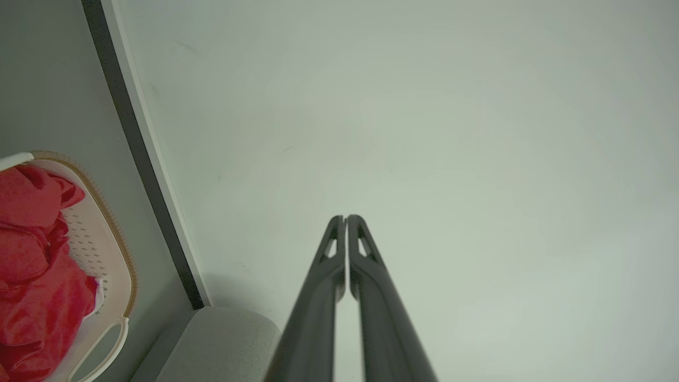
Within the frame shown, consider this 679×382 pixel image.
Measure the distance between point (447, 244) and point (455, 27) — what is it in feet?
1.701

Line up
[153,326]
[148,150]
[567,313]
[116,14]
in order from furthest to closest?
[567,313], [153,326], [148,150], [116,14]

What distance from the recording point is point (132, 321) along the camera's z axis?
0.609 metres

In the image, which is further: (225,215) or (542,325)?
(542,325)

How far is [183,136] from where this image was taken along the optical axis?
587mm

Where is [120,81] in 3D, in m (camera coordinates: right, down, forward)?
(-0.461, -0.253, 0.521)

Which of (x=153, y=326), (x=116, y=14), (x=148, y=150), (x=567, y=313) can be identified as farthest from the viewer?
(x=567, y=313)

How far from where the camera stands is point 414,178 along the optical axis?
628 millimetres

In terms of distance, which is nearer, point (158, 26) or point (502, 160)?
point (158, 26)

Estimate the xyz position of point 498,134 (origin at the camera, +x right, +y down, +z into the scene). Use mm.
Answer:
(354, -151, 572)

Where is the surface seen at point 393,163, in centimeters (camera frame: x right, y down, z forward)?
(12.5, -9.1, 61.1)

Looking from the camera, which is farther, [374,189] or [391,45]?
[374,189]

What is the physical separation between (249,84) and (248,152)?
14.8cm

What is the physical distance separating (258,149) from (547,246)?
814 millimetres

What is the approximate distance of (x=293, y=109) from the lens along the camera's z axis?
55.4 centimetres

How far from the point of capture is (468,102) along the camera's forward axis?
54.2 cm

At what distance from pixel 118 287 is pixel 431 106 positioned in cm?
68.4

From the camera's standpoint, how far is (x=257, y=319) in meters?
0.700

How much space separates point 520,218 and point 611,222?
24.7 centimetres

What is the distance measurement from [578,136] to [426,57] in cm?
39.7

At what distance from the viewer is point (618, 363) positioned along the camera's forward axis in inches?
36.27

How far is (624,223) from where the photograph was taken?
2.144ft

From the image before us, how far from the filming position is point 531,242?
0.704 meters
